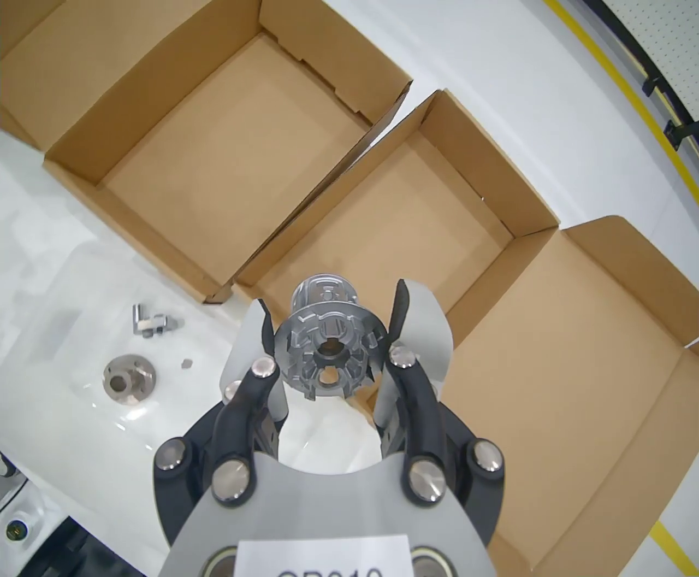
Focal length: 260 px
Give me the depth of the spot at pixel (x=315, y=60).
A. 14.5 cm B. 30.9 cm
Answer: B
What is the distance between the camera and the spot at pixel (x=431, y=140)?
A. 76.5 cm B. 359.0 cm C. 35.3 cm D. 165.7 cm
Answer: C
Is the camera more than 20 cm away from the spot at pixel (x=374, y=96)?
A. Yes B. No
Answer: A
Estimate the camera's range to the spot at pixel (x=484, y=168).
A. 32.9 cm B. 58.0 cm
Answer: A
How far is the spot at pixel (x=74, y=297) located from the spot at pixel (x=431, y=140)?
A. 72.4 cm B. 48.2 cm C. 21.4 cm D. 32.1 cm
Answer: B
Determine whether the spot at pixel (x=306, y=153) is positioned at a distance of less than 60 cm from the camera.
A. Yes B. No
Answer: A
